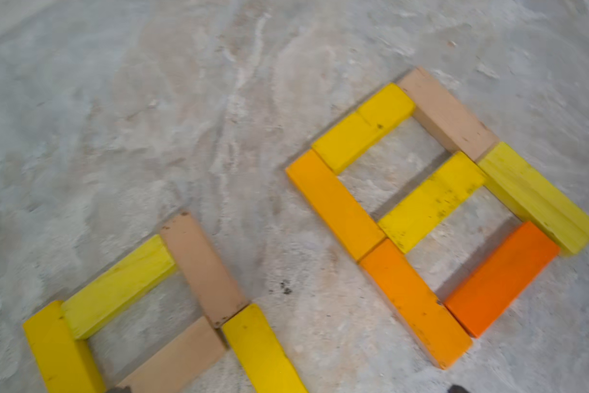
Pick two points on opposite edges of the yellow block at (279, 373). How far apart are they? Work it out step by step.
Actual size ≈ 2.9 cm
Edge pixels: (255, 388), (293, 366)
Size in pixels = sqrt((293 - 255)^2 + (388 - 366)^2) = 44 px
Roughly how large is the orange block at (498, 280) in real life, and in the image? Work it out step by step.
Actual size ≈ 8.9 cm
Edge pixels: (458, 320), (545, 235)
Size in pixels = sqrt((545 - 458)^2 + (320 - 235)^2) = 122 px
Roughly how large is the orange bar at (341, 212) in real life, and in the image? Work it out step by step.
Actual size ≈ 8.8 cm
Edge pixels: (297, 158), (371, 248)
Size in pixels = sqrt((371 - 297)^2 + (248 - 158)^2) = 117 px
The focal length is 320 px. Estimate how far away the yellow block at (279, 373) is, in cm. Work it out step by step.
Distance from the camera = focal length * actual size / size in pixels = 320 * 2.9 / 44 = 21.1 cm
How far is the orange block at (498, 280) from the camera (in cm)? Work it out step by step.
Distance from the camera = focal length * actual size / size in pixels = 320 * 8.9 / 122 = 23.3 cm
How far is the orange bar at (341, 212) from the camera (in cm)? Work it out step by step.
Distance from the camera = focal length * actual size / size in pixels = 320 * 8.8 / 117 = 24.1 cm
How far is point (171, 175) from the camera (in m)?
0.28
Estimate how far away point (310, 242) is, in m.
0.26
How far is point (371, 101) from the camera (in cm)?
27.5
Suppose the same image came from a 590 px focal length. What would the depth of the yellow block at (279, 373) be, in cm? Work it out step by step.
Distance from the camera = focal length * actual size / size in pixels = 590 * 2.9 / 44 = 38.9 cm
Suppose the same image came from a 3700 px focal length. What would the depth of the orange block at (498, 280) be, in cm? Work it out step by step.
Distance from the camera = focal length * actual size / size in pixels = 3700 * 8.9 / 122 = 269.9 cm
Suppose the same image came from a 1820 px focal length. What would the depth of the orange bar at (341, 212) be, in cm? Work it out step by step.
Distance from the camera = focal length * actual size / size in pixels = 1820 * 8.8 / 117 = 136.9 cm
